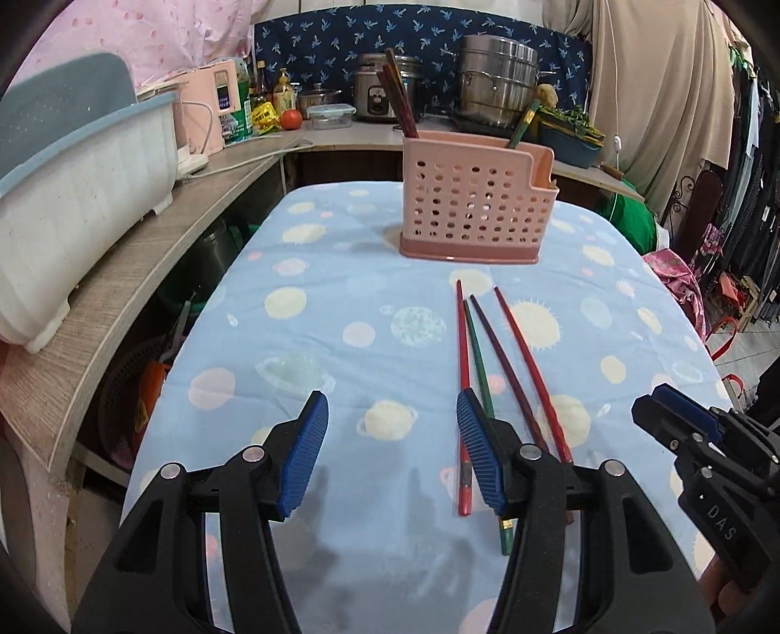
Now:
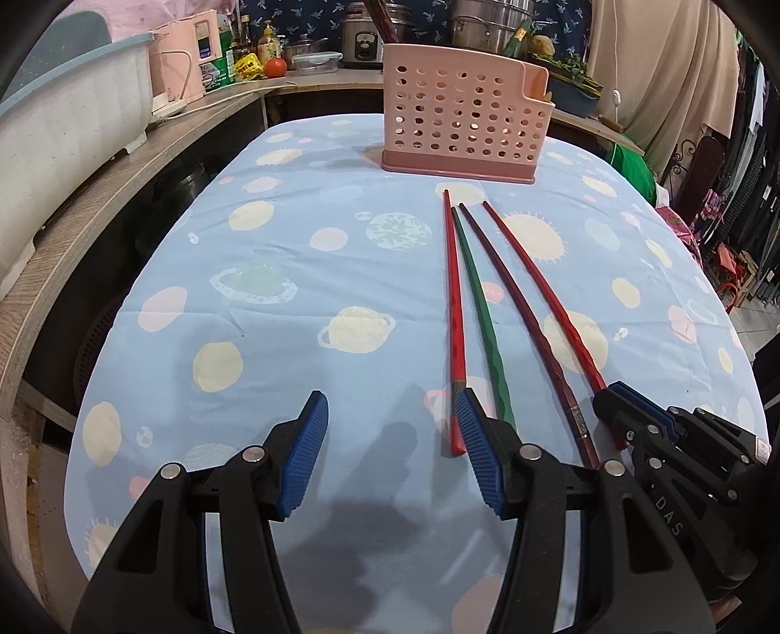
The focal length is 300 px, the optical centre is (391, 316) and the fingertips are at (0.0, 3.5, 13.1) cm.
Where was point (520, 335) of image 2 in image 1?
[517, 421]
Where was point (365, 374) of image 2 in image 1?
[394, 457]
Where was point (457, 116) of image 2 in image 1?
[470, 208]
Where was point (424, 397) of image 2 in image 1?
[440, 473]
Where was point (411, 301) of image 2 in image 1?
[430, 395]
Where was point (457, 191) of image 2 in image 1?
[468, 281]
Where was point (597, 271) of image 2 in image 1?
[588, 352]
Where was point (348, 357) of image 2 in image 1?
[381, 443]
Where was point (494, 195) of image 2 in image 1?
[501, 282]
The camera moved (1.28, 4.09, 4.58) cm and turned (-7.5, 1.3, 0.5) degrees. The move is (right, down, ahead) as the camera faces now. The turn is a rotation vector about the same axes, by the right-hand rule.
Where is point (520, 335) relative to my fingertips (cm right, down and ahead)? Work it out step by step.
In image 1: (517, 421)
Lens distortion: too large to triangulate
Estimated depth ~ 17.7 cm
Right of the camera ~ 8.2 cm
Down from the camera ~ 1.2 cm
Offset = (right, down, depth) - fingertips = (8.2, 1.2, 17.7) - (0.0, 3.5, 13.1) = (8.2, -2.3, 4.6) cm
Would closing now pinch that exact spot? no
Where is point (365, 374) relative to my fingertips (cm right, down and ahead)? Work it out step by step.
In image 1: (394, 457)
Lens distortion: too large to triangulate
Estimated depth ~ 15.9 cm
Right of the camera = (x - centre x) * depth / focal length = (365 - 391) * 15.9 / 300 = -1.4 cm
Down from the camera = (y - centre y) * depth / focal length = (374 - 316) * 15.9 / 300 = 3.1 cm
Offset = (right, down, depth) - fingertips = (-1.4, 3.1, 15.9) - (0.0, 3.5, 13.1) = (-1.4, -0.4, 2.8) cm
Would closing now pinch that exact spot? no
